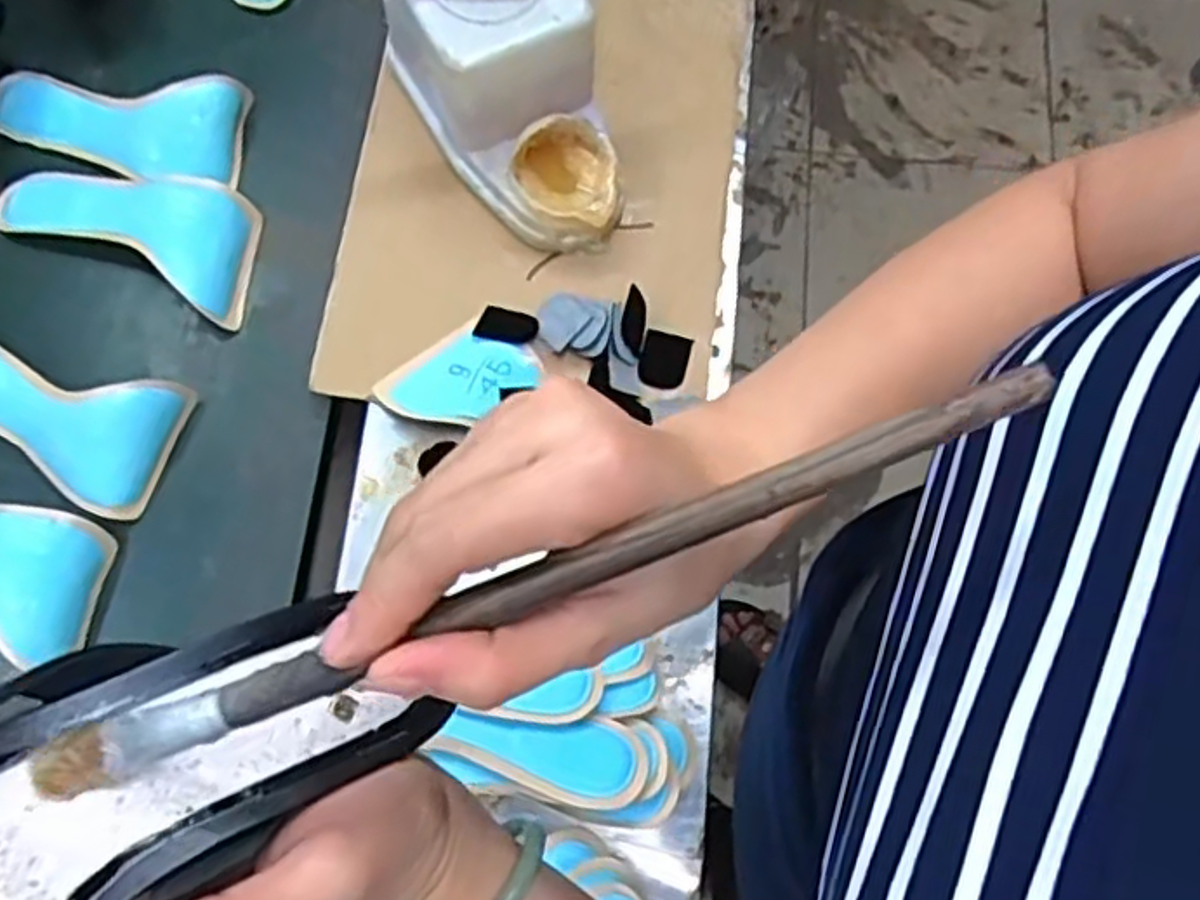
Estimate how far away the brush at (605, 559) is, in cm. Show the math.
Edges: (30, 785), (1052, 377)
Physical size across the line of sight: about 26.9 cm
Size in the image = sqrt((1052 - 30)^2 + (785 - 377)^2) = 1100 px
Focal length: about 980 px
Depth = focal length * physical size / size in the image = 980 * 26.9 / 1100 = 24.0 cm
